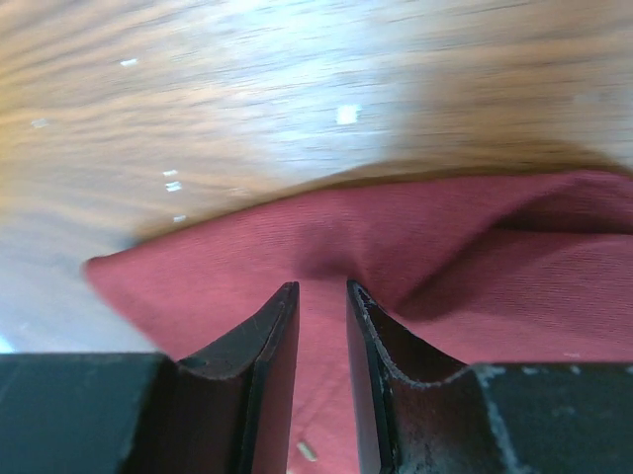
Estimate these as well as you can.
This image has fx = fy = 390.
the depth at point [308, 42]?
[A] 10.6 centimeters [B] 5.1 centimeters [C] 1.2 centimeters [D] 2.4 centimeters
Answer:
A
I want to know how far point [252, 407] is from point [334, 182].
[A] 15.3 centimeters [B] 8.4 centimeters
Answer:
B
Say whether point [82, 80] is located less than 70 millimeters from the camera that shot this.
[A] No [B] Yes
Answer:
A
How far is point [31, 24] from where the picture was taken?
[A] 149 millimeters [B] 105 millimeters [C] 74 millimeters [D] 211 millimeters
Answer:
A
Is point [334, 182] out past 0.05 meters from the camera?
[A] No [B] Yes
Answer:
B
